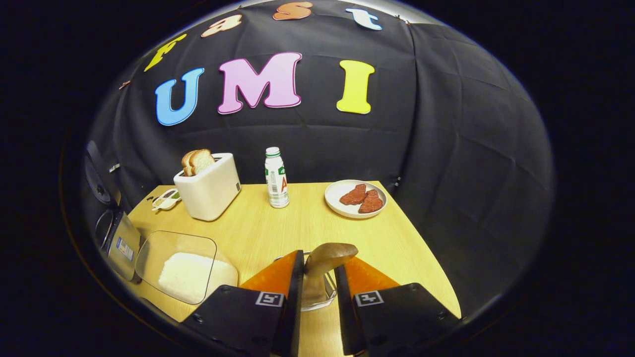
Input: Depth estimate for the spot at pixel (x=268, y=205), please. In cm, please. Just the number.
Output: 48.8
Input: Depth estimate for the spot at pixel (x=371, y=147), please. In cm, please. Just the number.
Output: 72.2
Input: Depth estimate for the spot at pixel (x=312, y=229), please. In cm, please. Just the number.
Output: 39.3
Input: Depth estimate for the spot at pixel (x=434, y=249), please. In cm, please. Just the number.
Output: 63.2
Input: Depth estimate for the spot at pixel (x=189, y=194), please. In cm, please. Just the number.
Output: 33.5
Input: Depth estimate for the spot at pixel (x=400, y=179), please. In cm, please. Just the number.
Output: 83.0
